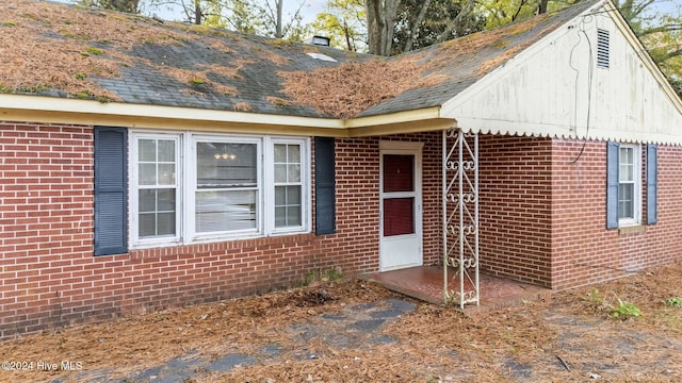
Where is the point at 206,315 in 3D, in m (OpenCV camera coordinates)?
(-1.78, 1.64, 6.05)

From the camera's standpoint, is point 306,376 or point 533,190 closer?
point 306,376

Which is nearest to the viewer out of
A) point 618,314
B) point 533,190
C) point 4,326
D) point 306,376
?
point 306,376

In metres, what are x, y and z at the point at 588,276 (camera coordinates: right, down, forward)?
(4.19, 1.43, 7.74)

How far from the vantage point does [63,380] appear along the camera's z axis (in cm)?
420

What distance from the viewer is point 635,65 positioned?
8.28 meters

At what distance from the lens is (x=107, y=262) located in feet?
18.8

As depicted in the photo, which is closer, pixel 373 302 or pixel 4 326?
pixel 4 326

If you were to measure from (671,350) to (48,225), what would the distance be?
716 cm

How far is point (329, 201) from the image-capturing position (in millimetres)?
7562

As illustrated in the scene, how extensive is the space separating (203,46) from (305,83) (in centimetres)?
205

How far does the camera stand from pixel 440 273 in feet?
26.6

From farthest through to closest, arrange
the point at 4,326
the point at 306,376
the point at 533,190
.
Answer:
the point at 533,190, the point at 4,326, the point at 306,376

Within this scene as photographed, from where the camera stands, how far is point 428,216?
29.3 ft

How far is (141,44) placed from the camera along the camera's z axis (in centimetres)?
748

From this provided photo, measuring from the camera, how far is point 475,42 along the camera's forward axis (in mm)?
8609

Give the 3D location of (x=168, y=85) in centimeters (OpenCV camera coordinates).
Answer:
(-236, -145, 627)

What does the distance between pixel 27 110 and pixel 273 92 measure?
3343 mm

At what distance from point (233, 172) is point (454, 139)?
4.10 meters

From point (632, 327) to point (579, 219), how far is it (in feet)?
7.23

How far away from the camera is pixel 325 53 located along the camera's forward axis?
10.8 meters

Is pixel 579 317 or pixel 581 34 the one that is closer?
pixel 579 317

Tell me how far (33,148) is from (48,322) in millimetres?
2047
